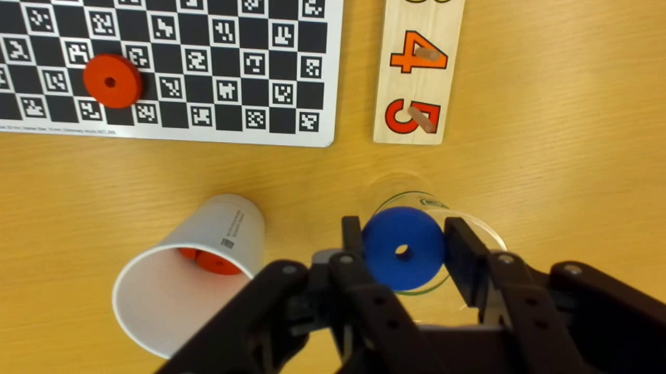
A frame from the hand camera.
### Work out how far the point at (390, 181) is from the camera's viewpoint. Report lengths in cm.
31.8cm

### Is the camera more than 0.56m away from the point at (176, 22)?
No

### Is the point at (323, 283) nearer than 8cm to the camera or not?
No

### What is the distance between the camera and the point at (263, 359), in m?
0.096m

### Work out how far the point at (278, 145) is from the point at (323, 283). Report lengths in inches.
7.8in

